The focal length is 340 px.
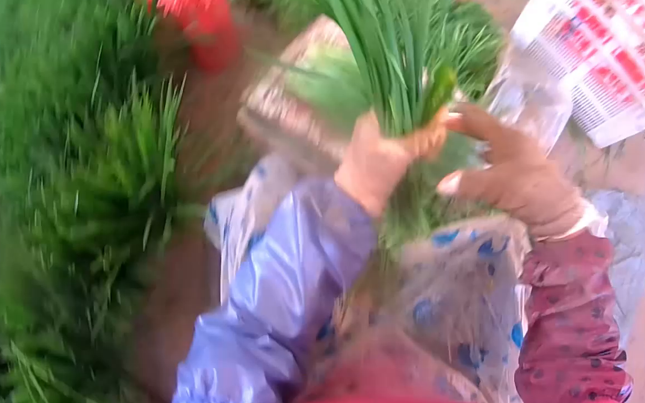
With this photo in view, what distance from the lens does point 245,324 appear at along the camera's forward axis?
296mm

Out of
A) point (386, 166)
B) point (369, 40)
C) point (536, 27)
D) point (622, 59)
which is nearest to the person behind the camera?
point (369, 40)

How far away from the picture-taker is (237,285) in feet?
1.06

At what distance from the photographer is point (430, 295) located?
48.9 centimetres

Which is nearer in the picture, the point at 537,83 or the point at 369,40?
the point at 369,40

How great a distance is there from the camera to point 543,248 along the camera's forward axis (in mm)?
268

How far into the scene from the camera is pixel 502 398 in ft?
1.18

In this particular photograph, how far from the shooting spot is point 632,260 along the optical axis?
86.6 centimetres

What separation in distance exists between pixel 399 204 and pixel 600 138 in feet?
3.59

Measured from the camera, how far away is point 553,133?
37.28 inches

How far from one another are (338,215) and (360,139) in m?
0.07

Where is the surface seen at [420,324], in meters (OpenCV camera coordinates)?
(0.141, 0.188, 0.473)

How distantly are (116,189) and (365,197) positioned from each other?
0.46 metres

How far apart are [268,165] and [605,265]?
0.54 metres

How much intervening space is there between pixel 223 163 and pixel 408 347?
72.7 centimetres

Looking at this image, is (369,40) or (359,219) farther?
(359,219)

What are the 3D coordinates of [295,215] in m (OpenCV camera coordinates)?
(-0.024, 0.013, 0.312)

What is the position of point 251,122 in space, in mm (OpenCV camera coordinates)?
(-163, -172, 739)

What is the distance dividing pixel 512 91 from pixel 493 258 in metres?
0.72

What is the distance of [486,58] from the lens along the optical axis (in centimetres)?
93.4

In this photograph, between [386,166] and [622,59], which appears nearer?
[386,166]

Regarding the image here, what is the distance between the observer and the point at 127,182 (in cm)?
53.2

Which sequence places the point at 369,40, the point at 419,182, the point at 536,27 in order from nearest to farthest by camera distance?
the point at 369,40 → the point at 419,182 → the point at 536,27
